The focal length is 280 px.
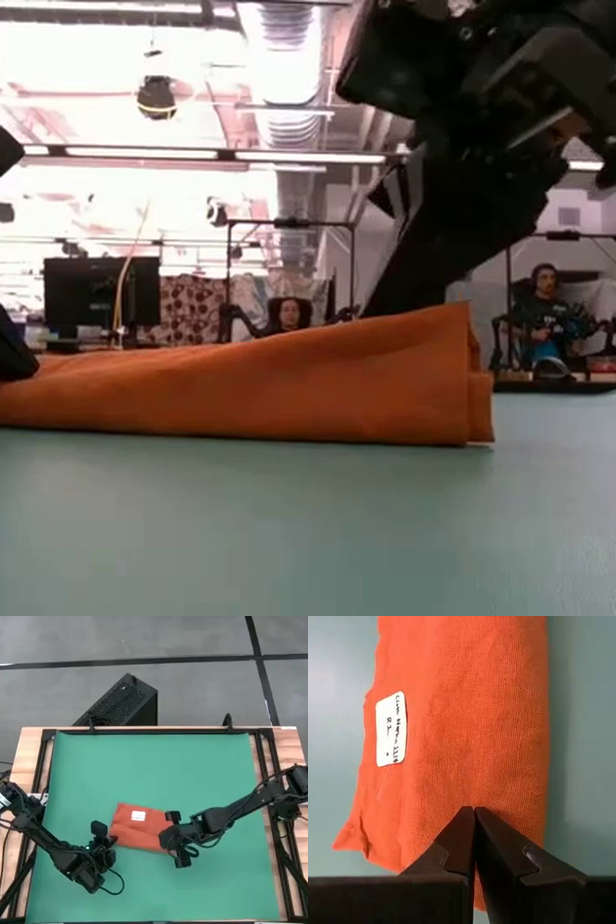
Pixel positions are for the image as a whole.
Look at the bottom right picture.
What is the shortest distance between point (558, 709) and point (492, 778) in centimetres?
3.8

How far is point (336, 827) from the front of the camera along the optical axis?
0.778 feet

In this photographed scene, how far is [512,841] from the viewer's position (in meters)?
0.076

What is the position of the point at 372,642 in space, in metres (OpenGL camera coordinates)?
(-0.075, 0.106, -0.227)

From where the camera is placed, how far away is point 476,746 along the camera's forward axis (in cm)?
12.1

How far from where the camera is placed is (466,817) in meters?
0.094

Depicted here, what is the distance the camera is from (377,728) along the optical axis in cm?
19.9

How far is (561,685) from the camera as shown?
0.366 feet

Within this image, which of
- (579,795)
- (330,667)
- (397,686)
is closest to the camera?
(579,795)

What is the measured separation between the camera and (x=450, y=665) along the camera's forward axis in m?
0.132

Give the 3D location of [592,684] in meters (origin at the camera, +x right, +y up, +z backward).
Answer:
(0.048, 0.031, -0.103)

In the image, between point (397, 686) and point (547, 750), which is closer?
point (547, 750)

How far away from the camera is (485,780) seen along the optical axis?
0.384 ft

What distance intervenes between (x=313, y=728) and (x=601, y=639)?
0.984 ft

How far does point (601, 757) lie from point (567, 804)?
2.1 centimetres

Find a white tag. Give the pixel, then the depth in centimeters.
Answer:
(390, 729), 18.3 centimeters

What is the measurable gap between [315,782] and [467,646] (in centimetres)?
23.2

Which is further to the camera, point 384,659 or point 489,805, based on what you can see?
point 384,659
